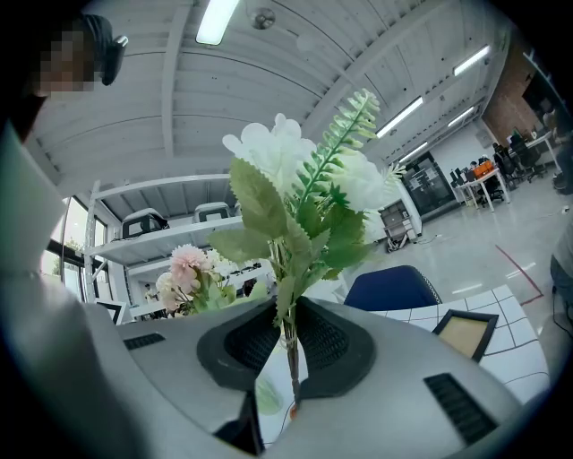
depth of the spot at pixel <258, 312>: 7cm
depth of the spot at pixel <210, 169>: 196cm
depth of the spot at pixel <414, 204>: 367cm
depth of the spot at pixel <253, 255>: 9cm
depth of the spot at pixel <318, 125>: 180cm
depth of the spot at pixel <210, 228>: 89cm
